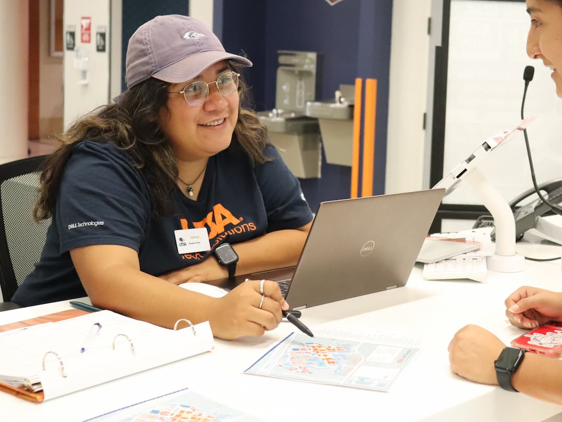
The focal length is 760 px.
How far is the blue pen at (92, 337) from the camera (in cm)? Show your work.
Opposite edges: (99, 322), (81, 353)
Real size parallel to the image plane ≈ 6.5 cm
Size in the image = √((99 - 81)² + (353 - 322)²) = 36 px
Distance from the camera = focal length · real size / size in the image = 760 · 6.5 / 36 = 137.2 cm
